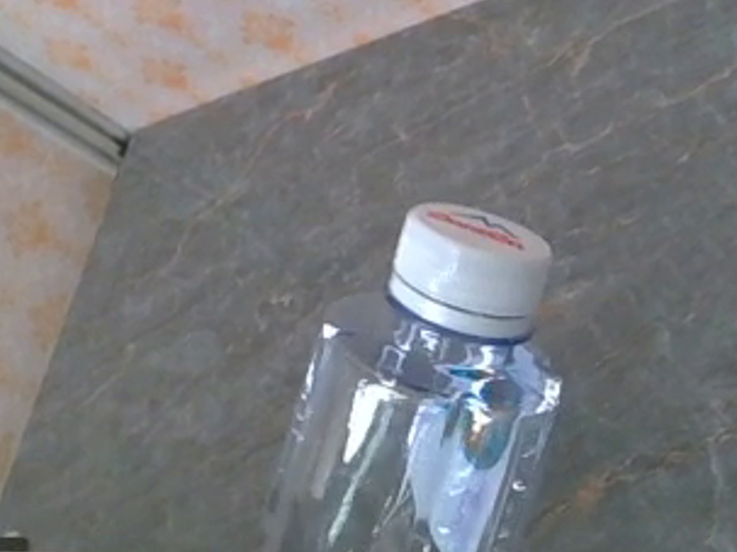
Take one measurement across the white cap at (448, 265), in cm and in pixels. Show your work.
Real size: about 3.2 cm
Endpoints: (398, 252), (543, 291)
Apparent size = sqrt((543 - 398)^2 + (291 - 252)^2) = 150 px
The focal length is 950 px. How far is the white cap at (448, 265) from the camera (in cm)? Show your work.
Depth = focal length * real size / apparent size = 950 * 3.2 / 150 = 20.3 cm
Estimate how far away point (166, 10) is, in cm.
78.7
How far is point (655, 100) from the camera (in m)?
0.52
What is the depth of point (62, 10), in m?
0.82
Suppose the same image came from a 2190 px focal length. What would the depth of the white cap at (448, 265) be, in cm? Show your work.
Depth = focal length * real size / apparent size = 2190 * 3.2 / 150 = 46.7 cm
